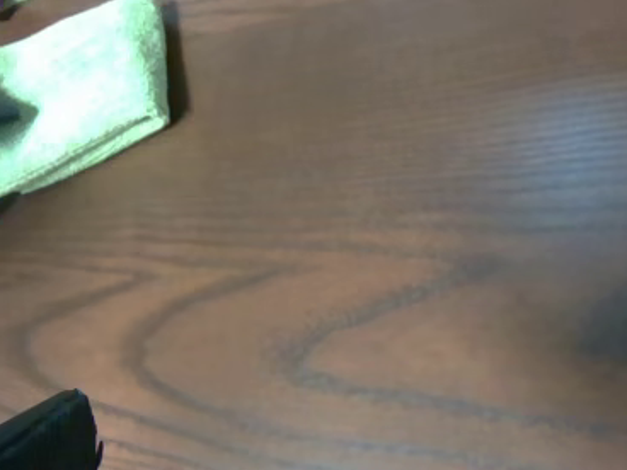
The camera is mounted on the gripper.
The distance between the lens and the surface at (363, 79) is 30.9 centimetres.
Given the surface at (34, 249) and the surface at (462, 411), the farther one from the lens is the surface at (34, 249).
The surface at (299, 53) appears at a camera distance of 34.0 centimetres.
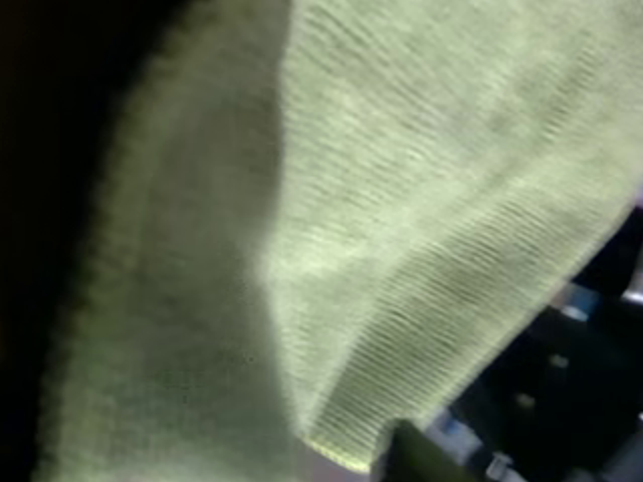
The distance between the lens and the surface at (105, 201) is 8.0 centimetres.
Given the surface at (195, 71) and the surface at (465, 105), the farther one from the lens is the surface at (465, 105).
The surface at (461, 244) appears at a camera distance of 19.3 centimetres.
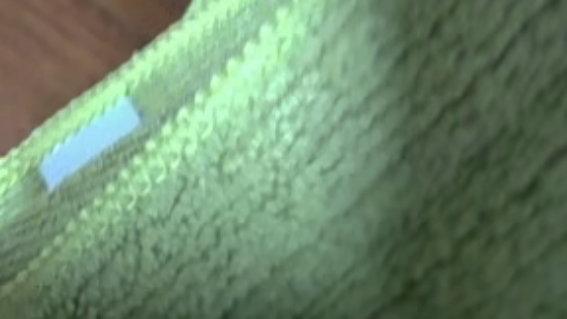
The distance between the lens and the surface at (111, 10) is 15.7 centimetres.
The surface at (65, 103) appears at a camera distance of 15.2 centimetres.
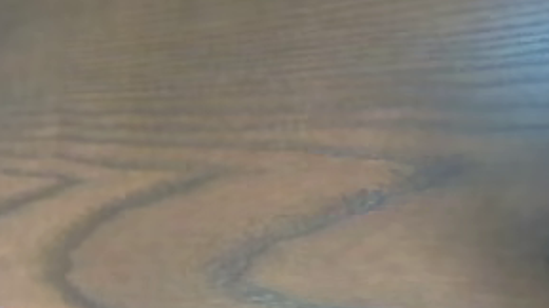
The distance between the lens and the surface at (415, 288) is 22.7 centimetres.
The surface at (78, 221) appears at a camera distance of 30.7 centimetres.
